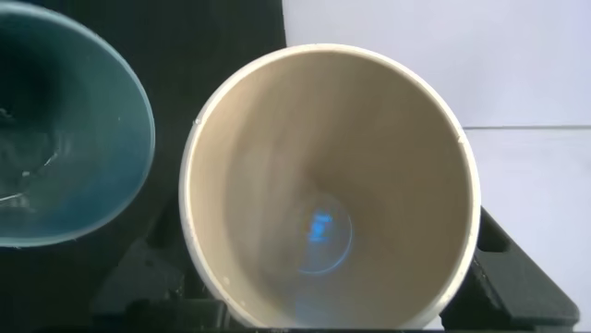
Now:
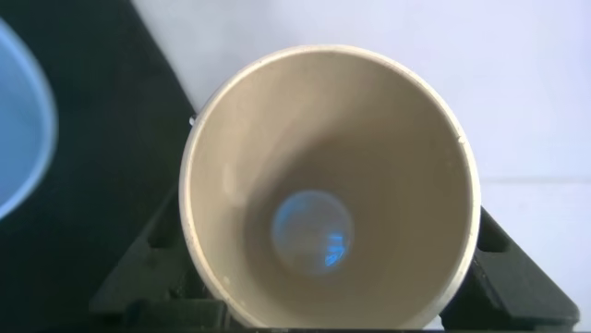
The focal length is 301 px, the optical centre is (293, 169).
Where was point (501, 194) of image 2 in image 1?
[562, 147]
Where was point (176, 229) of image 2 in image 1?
on the gripper
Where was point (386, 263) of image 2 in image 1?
out of view
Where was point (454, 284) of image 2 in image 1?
on the gripper
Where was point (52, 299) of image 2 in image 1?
[160, 48]
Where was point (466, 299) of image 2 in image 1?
on the gripper
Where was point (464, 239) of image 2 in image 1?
on the gripper
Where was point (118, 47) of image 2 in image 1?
out of view
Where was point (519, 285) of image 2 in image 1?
on the gripper
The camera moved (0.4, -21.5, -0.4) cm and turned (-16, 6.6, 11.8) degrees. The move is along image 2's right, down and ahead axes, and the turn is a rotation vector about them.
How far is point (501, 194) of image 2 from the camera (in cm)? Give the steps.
In image 1: (562, 147)
Lens distortion: small
Corrected for the turn = (562, 147) rotated by (16, -6.6, -11.8) degrees = (506, 13)
Shift in y = 13 − 194 = -181 px
Pixels from centre = 13 − 169 = -156 px
Depth = (focal length × move down − pixels from centre × move ahead) / shift = (301 × (-21.5) − (-156) × (-0.4)) / (-181) = (-6471.5 − 62.4) / (-181) = -6533.9 / (-181) = 36.1 cm
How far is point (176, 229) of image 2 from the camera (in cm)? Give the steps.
In image 1: it moves with the camera, so can't triangulate
Depth by eye ≈ 8.5 cm
